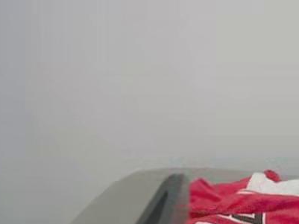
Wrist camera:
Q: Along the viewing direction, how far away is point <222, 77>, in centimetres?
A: 64 centimetres
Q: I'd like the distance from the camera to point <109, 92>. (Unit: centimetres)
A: 74 centimetres
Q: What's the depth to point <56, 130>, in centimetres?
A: 83 centimetres
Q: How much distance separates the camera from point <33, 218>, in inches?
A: 38 inches
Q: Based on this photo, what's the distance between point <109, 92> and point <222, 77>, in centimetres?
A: 22 centimetres
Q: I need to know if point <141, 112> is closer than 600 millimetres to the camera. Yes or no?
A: no
